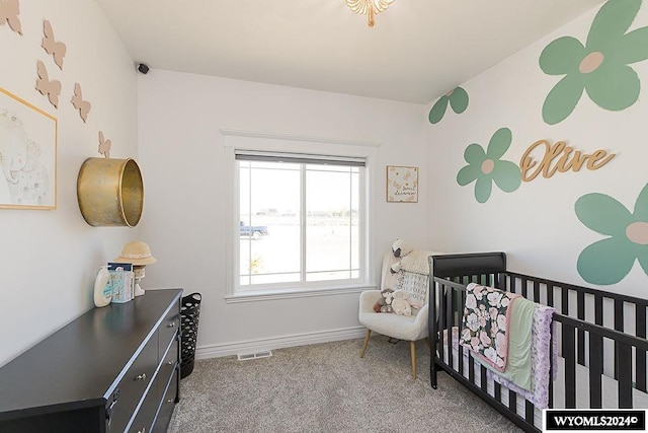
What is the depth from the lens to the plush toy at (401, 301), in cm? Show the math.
Edge pixels: (401, 289), (401, 315)
True size across the line of sight ~ 22.4 cm
Apparent size = 315 - 289 = 26 px
Focal length ~ 300 px
Depth = focal length * true size / apparent size = 300 * 22.4 / 26 = 258.5 cm
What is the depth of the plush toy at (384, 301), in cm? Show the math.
Edge pixels: (386, 288), (386, 312)
True size across the line of sight ~ 21.7 cm
Apparent size = 312 - 288 = 24 px
Depth = focal length * true size / apparent size = 300 * 21.7 / 24 = 271.2 cm
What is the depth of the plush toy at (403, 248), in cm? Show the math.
Edge pixels: (393, 256), (408, 243)
True size across the line of sight ~ 19.7 cm
Apparent size = sqrt((408 - 393)**2 + (256 - 243)**2) = 20 px
Depth = focal length * true size / apparent size = 300 * 19.7 / 20 = 295.5 cm
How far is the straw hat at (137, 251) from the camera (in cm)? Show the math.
Edge pixels: (119, 255), (156, 261)
True size across the line of sight ~ 23.1 cm
Apparent size = sqrt((156 - 119)**2 + (261 - 255)**2) = 37 px
Depth = focal length * true size / apparent size = 300 * 23.1 / 37 = 187.3 cm
